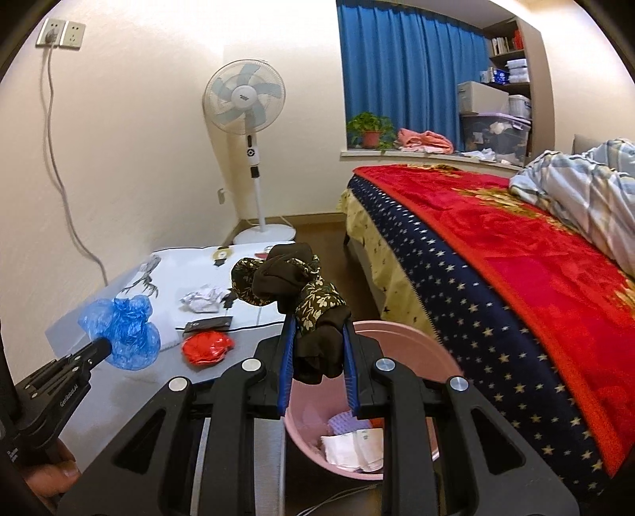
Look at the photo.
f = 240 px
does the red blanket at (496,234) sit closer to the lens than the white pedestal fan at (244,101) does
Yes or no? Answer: Yes.
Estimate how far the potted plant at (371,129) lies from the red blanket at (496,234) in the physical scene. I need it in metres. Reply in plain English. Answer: The estimated distance from the potted plant at (371,129) to the red blanket at (496,234) is 1.566 metres.
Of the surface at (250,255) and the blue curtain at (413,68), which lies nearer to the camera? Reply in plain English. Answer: Of the surface at (250,255) and the blue curtain at (413,68), the one in front from the camera's view is the surface at (250,255).
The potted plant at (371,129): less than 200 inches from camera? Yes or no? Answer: Yes.
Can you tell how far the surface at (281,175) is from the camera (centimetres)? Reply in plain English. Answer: Relative to the camera, the surface at (281,175) sits at a depth of 154.2 centimetres.
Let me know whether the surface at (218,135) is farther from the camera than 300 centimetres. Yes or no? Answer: No.
